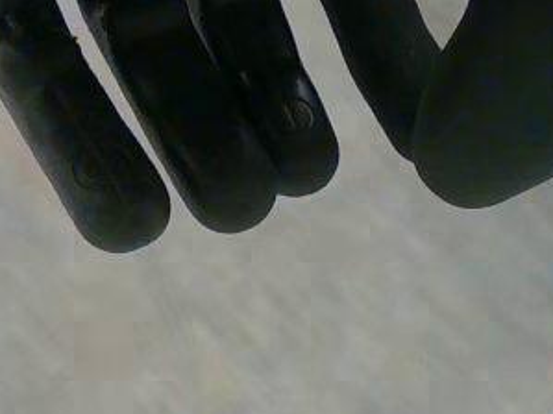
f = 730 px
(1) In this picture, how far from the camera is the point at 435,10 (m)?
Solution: 0.587 metres
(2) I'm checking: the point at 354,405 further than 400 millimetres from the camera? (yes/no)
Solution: yes
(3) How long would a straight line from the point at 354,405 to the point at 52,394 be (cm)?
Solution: 22.5 centimetres
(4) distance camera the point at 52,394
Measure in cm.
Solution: 53.5 centimetres
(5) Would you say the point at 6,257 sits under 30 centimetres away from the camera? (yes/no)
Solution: no
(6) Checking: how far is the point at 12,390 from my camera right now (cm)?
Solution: 53.3 centimetres
